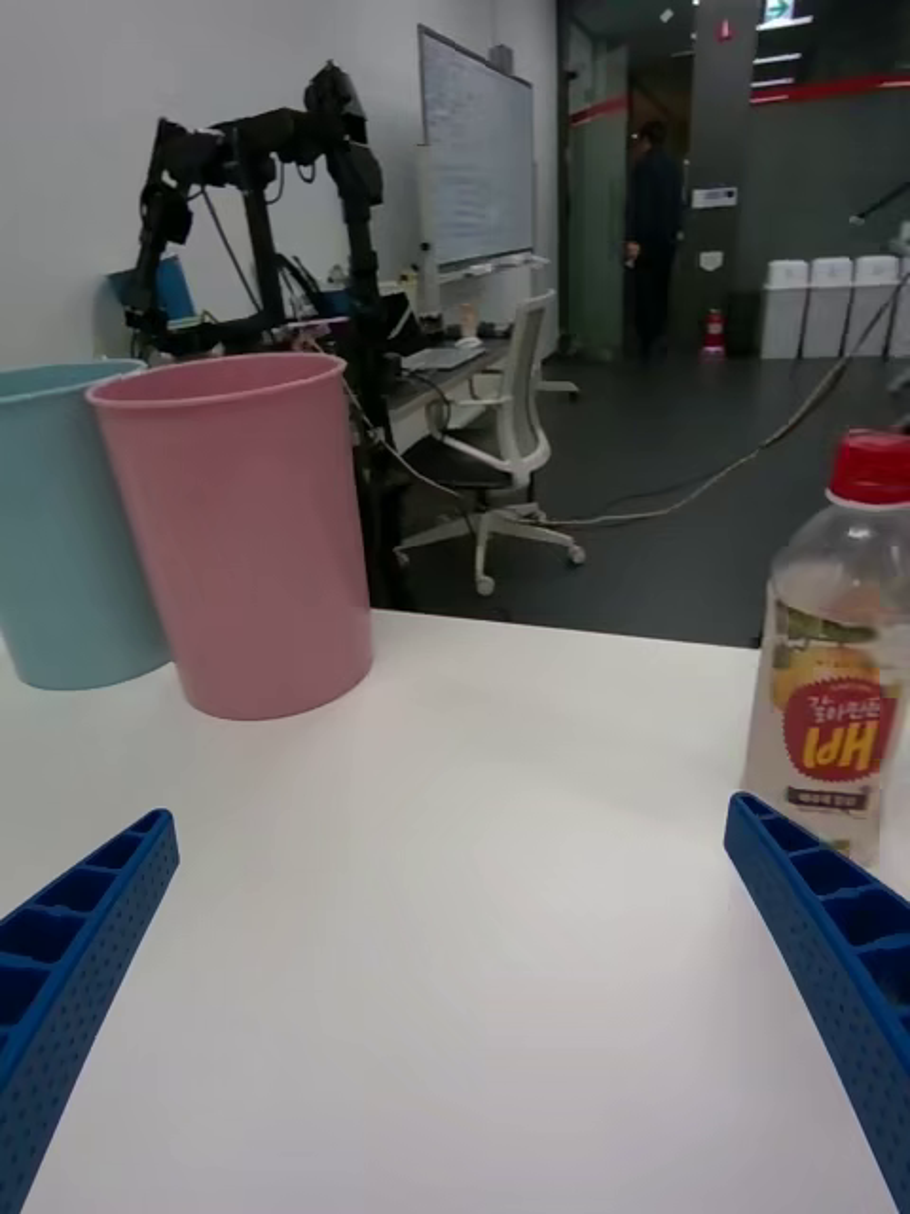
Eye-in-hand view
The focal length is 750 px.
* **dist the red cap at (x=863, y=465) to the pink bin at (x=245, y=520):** 33 cm
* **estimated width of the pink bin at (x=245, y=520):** 14 cm
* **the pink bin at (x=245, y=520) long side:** 27 cm
